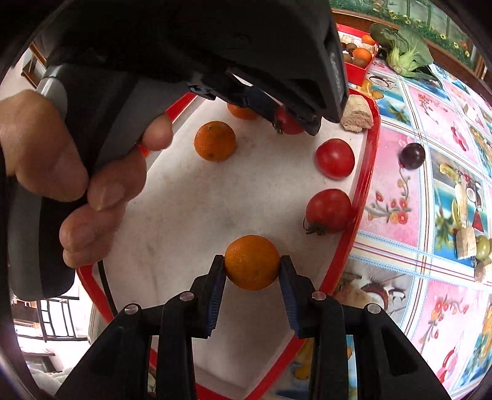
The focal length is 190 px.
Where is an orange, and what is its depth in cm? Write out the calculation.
Pixel: (251, 257)
Edges: (252, 234), (252, 290)
Apparent size = 290 - 234 = 56 px
Physical size: about 3.4 cm
Depth = focal length * physical size / apparent size = 190 * 3.4 / 56 = 11.5 cm
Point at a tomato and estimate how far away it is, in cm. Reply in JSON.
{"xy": [334, 157], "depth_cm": 12.7}
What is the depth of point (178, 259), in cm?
14.4
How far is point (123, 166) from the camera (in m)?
0.052
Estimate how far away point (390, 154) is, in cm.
14.7
